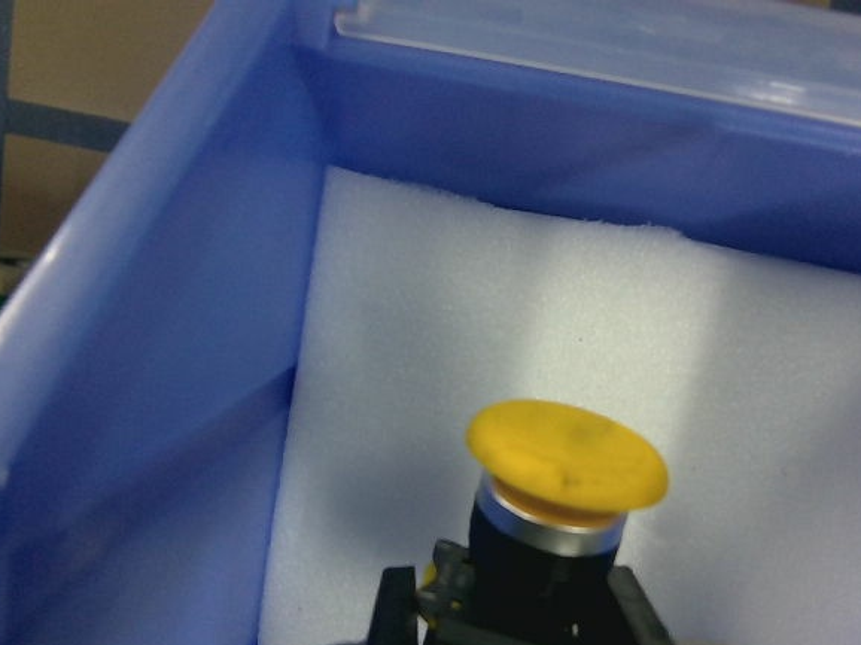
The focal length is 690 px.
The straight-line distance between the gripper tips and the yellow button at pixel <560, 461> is 0.04m.
